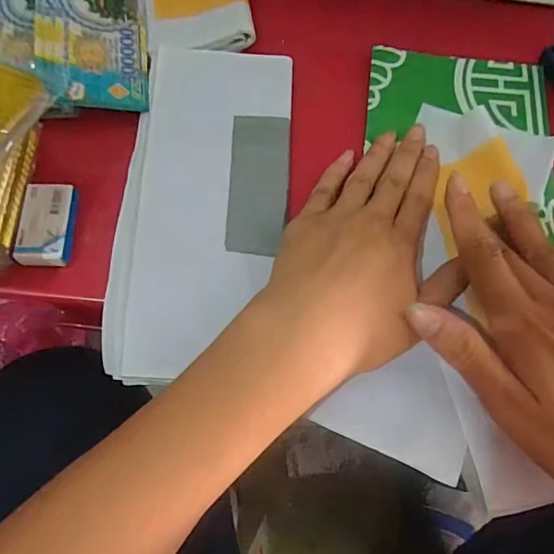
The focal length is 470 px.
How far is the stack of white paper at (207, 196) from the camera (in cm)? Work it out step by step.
Edge pixels: (231, 52), (163, 385)
Real size ≈ 22.4 cm
Apparent size = √((231 − 163)² + (385 − 52)²) = 340 px
Distance = focal length × real size ÷ apparent size = 470 × 22.4 ÷ 340 = 31.0 cm
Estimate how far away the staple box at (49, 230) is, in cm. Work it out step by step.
Edge pixels: (45, 183), (45, 266)
Real size ≈ 5.2 cm
Apparent size = 266 − 183 = 83 px
Distance = focal length × real size ÷ apparent size = 470 × 5.2 ÷ 83 = 29.4 cm
